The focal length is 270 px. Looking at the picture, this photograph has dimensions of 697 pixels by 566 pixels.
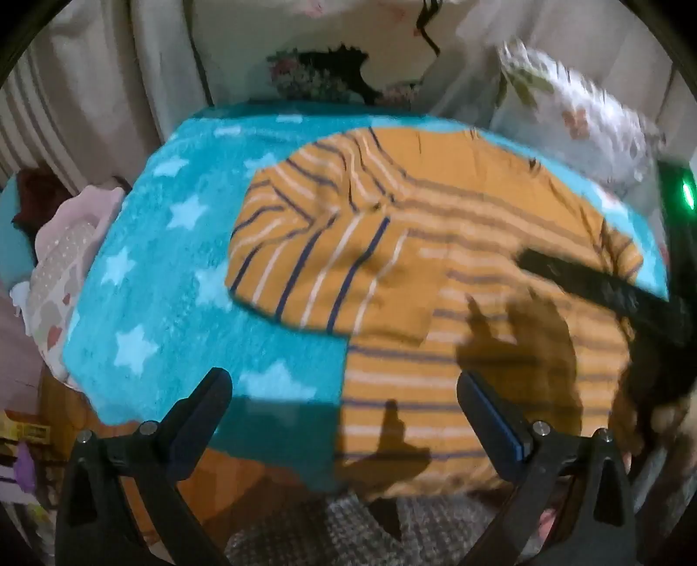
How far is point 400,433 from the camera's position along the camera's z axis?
0.181 metres

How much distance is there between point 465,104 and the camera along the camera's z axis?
40.0cm

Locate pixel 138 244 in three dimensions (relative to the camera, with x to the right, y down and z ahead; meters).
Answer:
(-0.265, -0.060, 0.265)

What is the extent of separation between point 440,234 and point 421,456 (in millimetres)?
208

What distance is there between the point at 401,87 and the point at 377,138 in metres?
0.158

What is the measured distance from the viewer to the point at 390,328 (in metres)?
0.214

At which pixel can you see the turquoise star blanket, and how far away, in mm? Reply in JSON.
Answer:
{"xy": [144, 279], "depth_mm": 242}

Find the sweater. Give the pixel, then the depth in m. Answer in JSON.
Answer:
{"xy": [458, 244], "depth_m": 0.253}

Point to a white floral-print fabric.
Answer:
[580, 113]

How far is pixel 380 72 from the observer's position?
31.7 cm

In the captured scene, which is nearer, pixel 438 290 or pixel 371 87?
pixel 438 290

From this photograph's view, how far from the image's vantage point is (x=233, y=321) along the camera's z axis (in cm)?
22.2

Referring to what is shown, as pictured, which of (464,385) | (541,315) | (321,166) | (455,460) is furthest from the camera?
(321,166)

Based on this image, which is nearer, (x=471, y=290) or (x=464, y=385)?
(x=464, y=385)

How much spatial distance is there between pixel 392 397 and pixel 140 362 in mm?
238

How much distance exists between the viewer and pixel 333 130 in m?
0.362

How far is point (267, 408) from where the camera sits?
19.0 cm

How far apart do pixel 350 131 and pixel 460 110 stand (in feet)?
0.929

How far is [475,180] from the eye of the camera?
11.54 inches

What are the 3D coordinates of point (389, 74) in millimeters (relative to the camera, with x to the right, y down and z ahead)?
(72, -350, 321)
